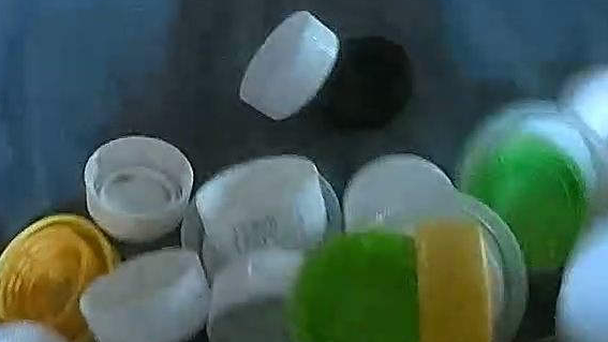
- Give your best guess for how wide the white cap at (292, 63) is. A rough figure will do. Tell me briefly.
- The white cap at (292, 63) is roughly 30mm across.
